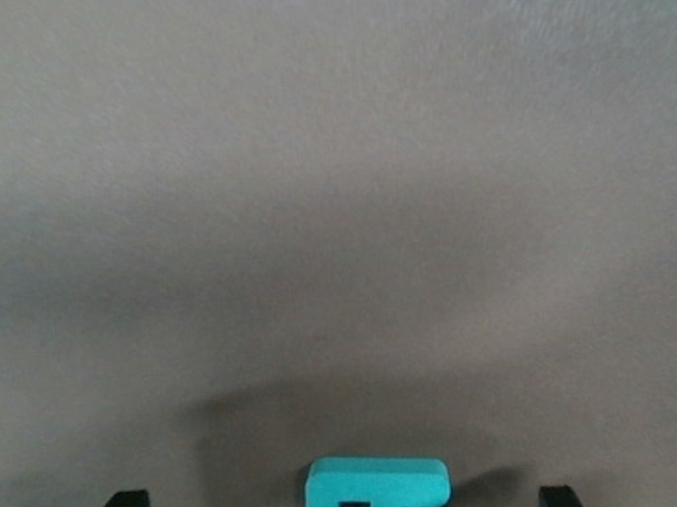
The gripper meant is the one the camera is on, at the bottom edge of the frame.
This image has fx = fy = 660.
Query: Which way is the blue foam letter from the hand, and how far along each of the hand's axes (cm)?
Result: right by 1.1, up by 0.5, back by 0.8
